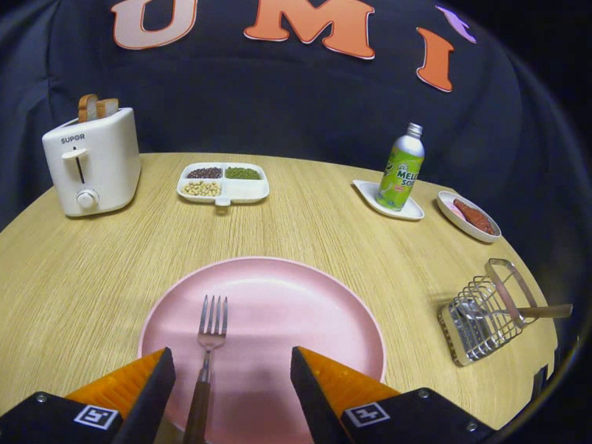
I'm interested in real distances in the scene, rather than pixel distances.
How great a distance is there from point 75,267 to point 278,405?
274 mm

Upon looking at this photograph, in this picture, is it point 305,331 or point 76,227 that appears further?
point 76,227

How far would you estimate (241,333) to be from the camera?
192 millimetres

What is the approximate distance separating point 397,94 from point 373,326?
2.348 ft

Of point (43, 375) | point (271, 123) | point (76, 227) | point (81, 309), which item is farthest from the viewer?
point (271, 123)

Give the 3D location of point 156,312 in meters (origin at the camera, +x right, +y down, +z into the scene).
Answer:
(-0.107, 0.081, 0.167)

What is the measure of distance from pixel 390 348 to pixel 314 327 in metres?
0.088

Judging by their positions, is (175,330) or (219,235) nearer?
(175,330)

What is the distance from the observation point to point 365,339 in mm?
203

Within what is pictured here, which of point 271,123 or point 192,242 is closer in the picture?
point 192,242

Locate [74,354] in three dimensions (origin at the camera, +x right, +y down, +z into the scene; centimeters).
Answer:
(-18.0, 12.7, 12.4)

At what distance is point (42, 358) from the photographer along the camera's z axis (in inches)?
4.02

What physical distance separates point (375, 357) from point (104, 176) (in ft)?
1.319

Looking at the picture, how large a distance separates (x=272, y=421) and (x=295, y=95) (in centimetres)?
72.1

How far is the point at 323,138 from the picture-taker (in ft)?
2.250

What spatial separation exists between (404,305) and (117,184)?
42.5 cm

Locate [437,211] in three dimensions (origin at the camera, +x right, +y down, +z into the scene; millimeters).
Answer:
(341, -38, 541)

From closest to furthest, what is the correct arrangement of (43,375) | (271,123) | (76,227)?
(43,375), (76,227), (271,123)

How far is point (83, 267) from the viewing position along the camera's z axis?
212 millimetres

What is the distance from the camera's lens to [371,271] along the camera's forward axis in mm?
316

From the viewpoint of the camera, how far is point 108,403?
0.054m

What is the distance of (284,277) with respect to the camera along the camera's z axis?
0.840 ft

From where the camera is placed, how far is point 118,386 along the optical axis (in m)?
0.068
